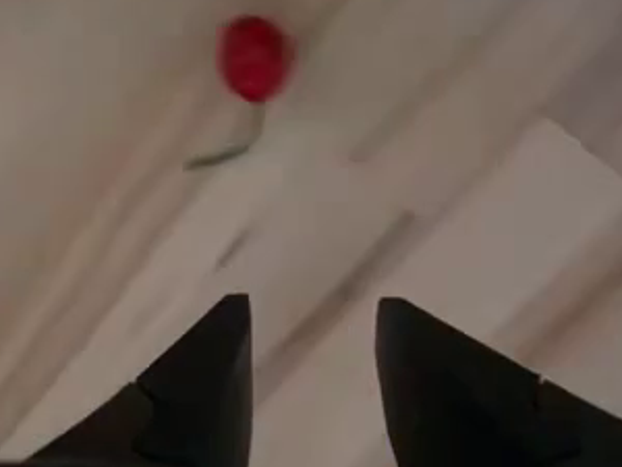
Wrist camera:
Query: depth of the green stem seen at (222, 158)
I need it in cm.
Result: Depth: 23.0 cm.
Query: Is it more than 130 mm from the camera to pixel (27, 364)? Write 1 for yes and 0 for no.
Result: 1
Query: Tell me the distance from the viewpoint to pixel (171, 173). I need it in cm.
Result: That's 23.3 cm.
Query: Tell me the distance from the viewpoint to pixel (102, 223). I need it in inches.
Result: Looks like 9.5 in.
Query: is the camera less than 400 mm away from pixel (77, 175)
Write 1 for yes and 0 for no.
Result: 1
